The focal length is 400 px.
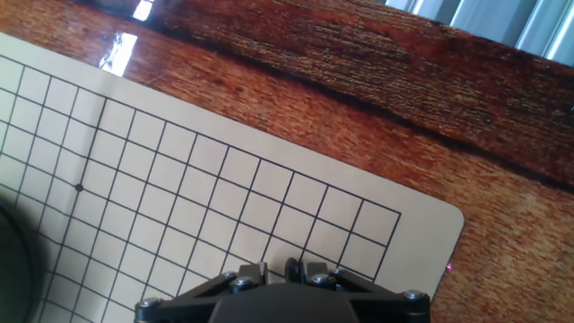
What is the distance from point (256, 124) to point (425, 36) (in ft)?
0.384

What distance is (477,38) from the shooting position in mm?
238

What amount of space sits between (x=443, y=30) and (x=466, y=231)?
0.395ft

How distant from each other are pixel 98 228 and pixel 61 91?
101mm

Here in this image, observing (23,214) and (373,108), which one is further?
(23,214)

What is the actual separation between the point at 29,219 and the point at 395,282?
26.5 centimetres

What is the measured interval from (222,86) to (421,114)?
0.421 ft

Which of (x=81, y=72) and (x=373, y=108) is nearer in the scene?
(x=373, y=108)

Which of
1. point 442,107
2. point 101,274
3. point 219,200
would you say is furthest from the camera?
point 101,274

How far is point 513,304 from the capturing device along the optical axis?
0.241m

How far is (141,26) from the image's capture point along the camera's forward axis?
27.7 centimetres

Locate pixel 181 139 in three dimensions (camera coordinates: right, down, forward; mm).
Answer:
(-74, -12, 276)

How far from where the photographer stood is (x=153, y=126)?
0.279 metres

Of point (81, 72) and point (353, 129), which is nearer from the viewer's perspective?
point (353, 129)

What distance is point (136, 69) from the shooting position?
27.9 centimetres

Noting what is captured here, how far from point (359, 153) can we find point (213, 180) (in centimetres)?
9.8

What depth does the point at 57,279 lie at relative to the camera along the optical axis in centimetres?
30.0

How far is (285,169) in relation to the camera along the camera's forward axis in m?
0.263

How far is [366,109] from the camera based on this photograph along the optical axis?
251 millimetres

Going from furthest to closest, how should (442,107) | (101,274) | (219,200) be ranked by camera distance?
(101,274) → (219,200) → (442,107)

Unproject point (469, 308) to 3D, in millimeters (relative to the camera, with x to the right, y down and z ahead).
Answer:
(108, 91, 246)

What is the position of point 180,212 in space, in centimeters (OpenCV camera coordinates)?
(-7.5, 3.7, 27.8)

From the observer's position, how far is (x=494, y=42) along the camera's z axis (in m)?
0.236
